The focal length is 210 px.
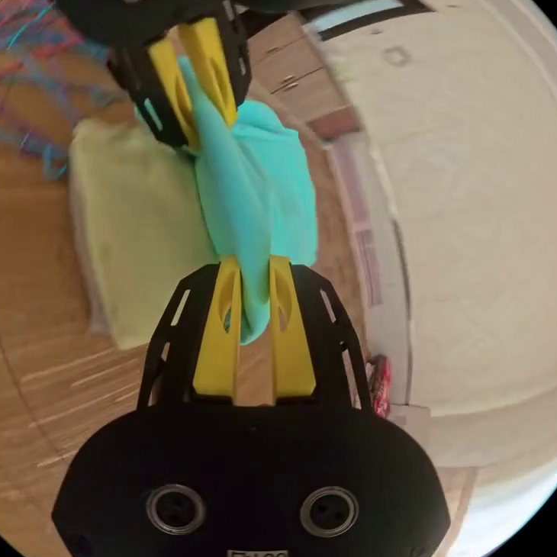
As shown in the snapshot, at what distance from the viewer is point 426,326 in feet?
4.572

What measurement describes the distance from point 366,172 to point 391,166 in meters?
0.190

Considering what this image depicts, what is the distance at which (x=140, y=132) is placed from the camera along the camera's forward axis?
19.9cm

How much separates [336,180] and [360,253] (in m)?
0.564

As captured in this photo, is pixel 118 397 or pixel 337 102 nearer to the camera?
pixel 118 397

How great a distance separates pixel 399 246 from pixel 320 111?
106.0 centimetres

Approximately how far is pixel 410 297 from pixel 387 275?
0.775 ft

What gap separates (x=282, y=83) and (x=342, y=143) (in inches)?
24.88

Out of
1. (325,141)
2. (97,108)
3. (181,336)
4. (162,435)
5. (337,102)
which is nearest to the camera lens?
(162,435)

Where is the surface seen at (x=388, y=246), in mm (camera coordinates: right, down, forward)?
(800, -219, 1439)

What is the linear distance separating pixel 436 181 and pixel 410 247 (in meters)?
0.512

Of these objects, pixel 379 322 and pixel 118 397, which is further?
pixel 379 322

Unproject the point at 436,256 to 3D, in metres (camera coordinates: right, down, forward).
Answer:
(1.119, -0.128, 1.296)

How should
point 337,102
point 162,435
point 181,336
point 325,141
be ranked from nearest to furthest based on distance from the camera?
point 162,435
point 181,336
point 337,102
point 325,141

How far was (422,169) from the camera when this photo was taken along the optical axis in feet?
3.975

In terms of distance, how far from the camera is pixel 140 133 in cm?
19.9

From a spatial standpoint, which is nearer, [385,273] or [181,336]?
[181,336]

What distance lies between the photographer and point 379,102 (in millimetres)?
1204

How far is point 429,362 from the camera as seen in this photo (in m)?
1.406

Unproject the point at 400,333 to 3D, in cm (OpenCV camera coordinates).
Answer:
(93.5, 42.9, 149.1)

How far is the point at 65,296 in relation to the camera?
174 millimetres

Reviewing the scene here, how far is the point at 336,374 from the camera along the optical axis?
6.7 cm

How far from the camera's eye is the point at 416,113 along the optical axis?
1104 millimetres
